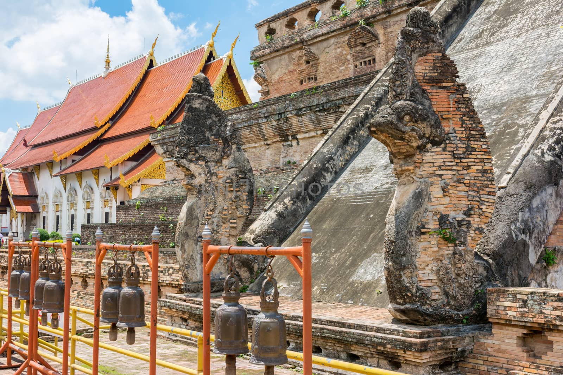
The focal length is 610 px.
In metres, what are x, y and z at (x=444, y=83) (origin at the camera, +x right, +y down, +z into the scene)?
(1.44, -0.92, 5.36)

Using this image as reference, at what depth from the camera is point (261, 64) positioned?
56.1 ft

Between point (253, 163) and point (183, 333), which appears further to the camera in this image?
point (253, 163)

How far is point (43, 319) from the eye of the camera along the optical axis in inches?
245

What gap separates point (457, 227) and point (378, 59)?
9412mm

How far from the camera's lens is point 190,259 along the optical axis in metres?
7.53

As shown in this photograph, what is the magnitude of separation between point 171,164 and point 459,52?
8.74 meters

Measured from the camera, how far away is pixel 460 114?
17.4 ft

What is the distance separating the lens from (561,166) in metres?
5.71

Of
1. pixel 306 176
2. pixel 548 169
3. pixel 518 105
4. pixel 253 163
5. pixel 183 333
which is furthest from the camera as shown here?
pixel 253 163

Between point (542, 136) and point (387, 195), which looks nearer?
point (542, 136)

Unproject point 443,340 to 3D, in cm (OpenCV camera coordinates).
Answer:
(122, 115, 456)

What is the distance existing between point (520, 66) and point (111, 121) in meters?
20.5

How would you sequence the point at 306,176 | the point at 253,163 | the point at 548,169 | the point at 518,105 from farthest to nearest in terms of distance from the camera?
the point at 253,163 > the point at 306,176 > the point at 518,105 > the point at 548,169

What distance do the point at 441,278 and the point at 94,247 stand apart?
10087mm

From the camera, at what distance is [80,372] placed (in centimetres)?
650

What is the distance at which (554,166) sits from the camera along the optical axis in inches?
223

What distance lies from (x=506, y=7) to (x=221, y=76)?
1275cm

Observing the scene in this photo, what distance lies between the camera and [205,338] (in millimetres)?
4078

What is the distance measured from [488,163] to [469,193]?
0.35 metres

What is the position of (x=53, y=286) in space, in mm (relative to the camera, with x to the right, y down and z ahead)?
(-2157, 941, 5723)

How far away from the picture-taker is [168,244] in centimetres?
1196

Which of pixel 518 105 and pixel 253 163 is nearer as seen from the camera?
pixel 518 105
